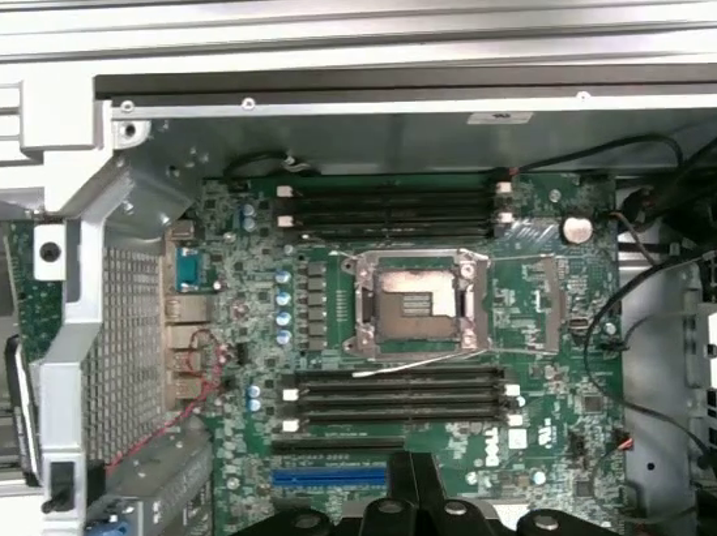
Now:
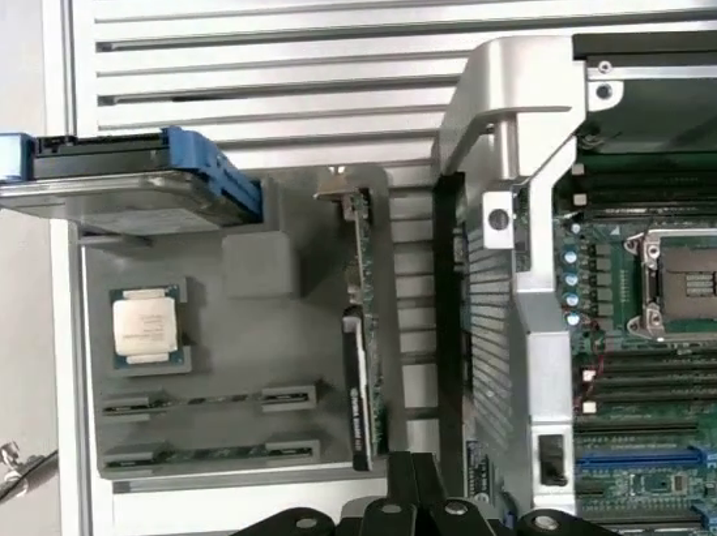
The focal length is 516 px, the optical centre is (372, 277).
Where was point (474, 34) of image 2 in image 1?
[217, 56]
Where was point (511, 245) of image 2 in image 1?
[63, 277]
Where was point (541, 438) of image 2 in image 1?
[53, 465]
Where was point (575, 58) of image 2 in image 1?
[97, 98]
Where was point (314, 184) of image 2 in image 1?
hidden
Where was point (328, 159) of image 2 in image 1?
hidden
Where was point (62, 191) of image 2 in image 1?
out of view
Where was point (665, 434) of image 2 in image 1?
[380, 453]
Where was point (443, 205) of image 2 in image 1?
hidden
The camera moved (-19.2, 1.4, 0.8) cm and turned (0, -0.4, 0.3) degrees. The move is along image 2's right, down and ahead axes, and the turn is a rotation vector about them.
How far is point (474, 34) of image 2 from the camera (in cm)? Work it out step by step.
Match in image 1: (217, 56)
Lens distortion: small
Without the rotation = (217, 56) rotated by (0, 0.4, -0.3) degrees = (220, 57)
Parallax in x = 220 - 474 = -254 px
Pixels from centre = 220 - 372 = -152 px
Depth = (focal length × move right - pixels from centre × move ahead) / parallax = (516 × (-19.2) - (-152) × 0.8) / (-254) = (-9907.2 - (-121.6)) / (-254) = -9785.6 / (-254) = 38.5 cm
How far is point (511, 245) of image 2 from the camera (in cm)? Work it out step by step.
Match in image 1: (63, 277)
Lens distortion: small
Without the rotation = (63, 277) rotated by (0, 0.4, -0.3) degrees = (68, 279)
Parallax in x = 68 - 511 = -443 px
Pixels from centre = 68 - 372 = -304 px
Depth = (focal length × move right - pixels from centre × move ahead) / parallax = (516 × (-19.2) - (-304) × 0.8) / (-443) = (-9907.2 - (-243.2)) / (-443) = -9664 / (-443) = 21.8 cm
